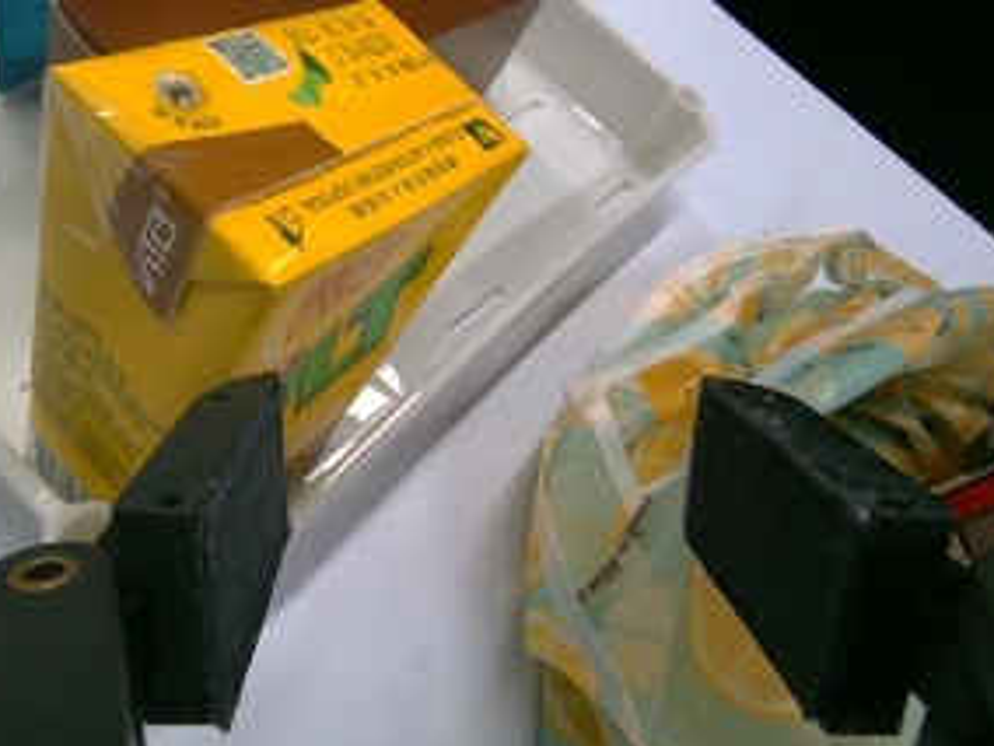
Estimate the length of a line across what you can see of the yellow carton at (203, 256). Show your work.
Physical span ≈ 7.7 cm
Edge pixels: (40, 288), (490, 201)
Apparent span = sqrt((490 - 40)^2 + (288 - 201)^2) = 458 px
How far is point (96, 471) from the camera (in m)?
0.14
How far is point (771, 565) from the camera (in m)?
0.08
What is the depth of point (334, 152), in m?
0.11
